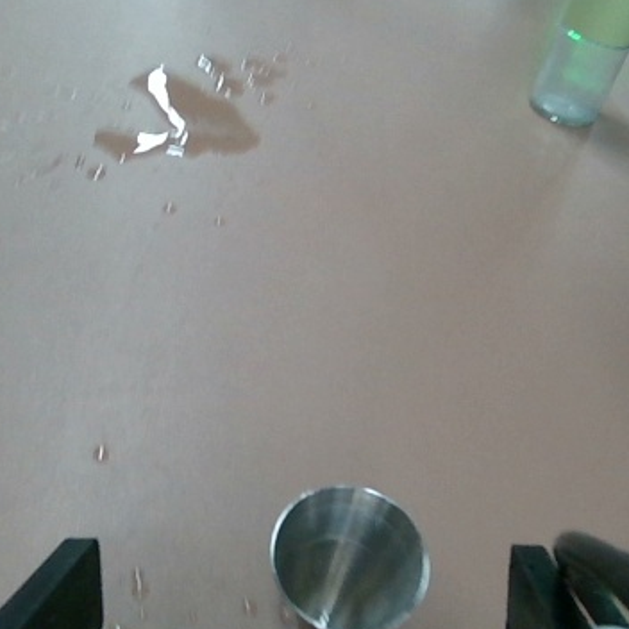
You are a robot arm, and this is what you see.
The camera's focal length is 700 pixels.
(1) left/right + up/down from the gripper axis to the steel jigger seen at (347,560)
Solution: 1.0 centimeters right / 2.2 centimeters down
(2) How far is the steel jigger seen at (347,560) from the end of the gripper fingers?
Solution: 6.4 centimeters
